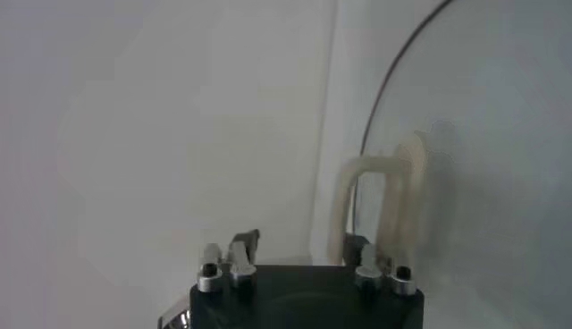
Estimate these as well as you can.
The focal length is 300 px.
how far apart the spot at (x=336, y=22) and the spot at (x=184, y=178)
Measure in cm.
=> 37.4 centimetres.
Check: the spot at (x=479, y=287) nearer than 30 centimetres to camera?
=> Yep.
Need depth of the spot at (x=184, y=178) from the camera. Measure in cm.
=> 54.4 centimetres.
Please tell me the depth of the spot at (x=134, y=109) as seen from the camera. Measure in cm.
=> 50.1 centimetres.
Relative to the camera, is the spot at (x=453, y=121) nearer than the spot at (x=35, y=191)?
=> Yep.
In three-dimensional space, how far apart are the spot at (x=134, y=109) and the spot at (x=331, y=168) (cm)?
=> 34.8 centimetres.
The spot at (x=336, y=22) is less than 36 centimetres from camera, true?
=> Nope.
